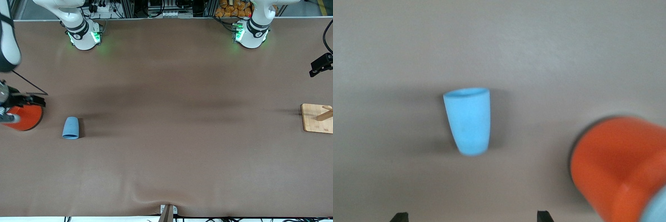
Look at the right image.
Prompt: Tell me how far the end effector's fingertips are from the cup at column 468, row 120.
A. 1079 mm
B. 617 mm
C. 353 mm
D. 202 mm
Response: D. 202 mm

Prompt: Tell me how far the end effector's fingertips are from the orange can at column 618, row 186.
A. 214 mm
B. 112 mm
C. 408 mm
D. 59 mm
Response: A. 214 mm

